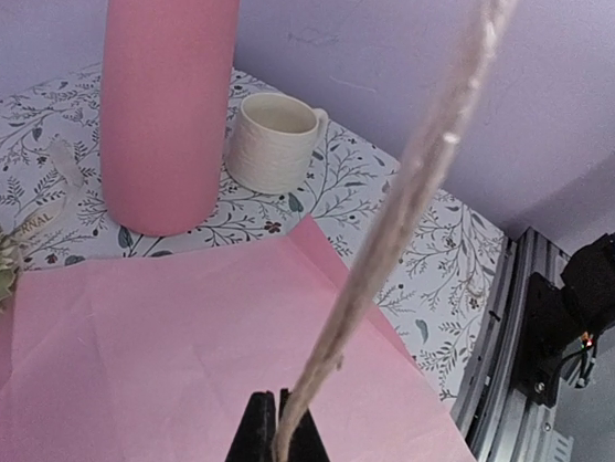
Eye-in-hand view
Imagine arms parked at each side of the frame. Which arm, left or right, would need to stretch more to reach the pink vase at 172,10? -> right
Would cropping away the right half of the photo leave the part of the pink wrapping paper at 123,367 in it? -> yes
